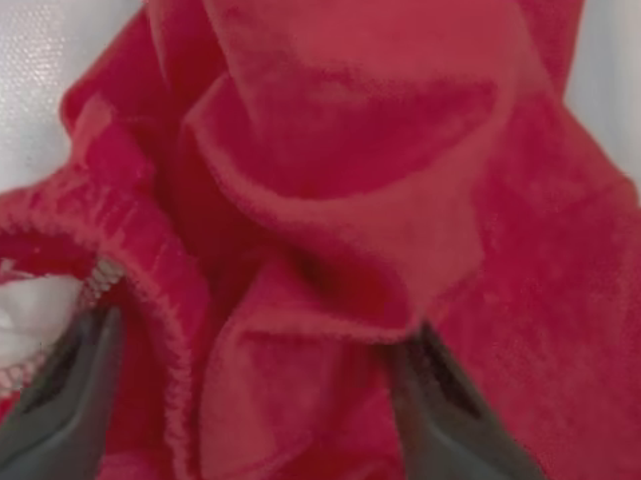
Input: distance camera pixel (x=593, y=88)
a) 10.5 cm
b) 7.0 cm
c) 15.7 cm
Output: c
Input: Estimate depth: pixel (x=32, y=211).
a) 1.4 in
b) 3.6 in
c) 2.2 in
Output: b
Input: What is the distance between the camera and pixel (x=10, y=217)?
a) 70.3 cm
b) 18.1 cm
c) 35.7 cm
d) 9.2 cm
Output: d
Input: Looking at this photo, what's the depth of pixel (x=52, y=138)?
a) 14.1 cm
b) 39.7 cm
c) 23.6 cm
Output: a
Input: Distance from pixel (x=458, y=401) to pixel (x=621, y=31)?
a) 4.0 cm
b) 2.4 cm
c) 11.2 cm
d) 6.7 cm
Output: c
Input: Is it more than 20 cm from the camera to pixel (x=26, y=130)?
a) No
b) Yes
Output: a
